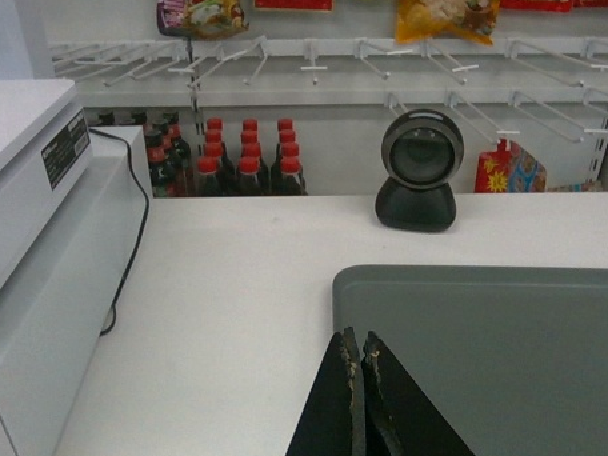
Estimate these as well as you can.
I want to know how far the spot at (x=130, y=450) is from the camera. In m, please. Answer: It's 0.373 m away.
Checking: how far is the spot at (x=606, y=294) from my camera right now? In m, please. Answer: Its depth is about 0.526 m.
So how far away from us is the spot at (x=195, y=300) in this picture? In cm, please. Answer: Around 51.8 cm.
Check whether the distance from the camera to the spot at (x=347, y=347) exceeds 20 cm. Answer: No.
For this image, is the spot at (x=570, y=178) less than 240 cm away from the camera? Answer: Yes.
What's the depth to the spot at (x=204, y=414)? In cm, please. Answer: That's 40.3 cm.
